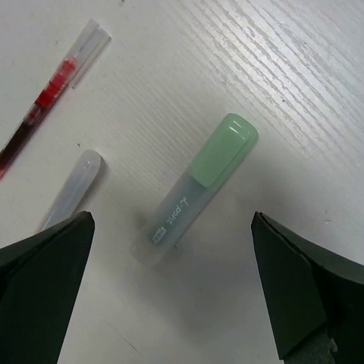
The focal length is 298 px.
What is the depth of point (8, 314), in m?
0.079
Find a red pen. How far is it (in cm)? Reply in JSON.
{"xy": [41, 102], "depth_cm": 20.3}
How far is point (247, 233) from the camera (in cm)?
19.9
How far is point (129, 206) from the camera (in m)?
0.214
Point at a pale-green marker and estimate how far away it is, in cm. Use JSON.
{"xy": [196, 186], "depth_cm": 18.5}
